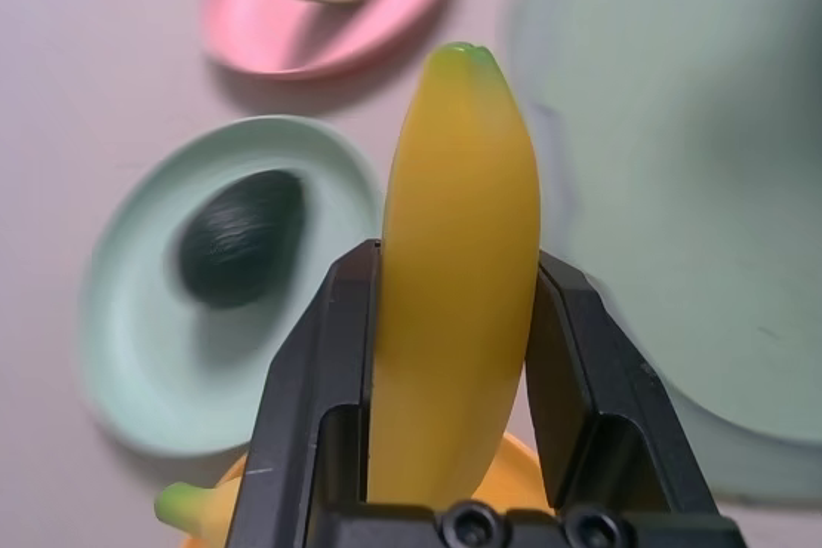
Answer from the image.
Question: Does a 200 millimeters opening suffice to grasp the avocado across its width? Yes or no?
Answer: Yes.

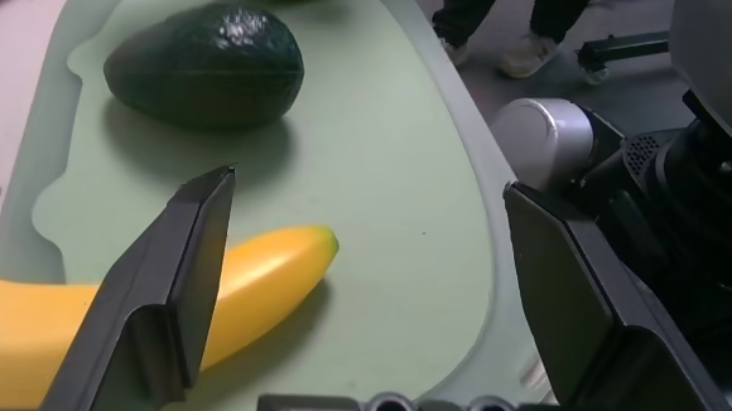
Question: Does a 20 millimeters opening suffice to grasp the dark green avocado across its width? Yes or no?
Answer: No.

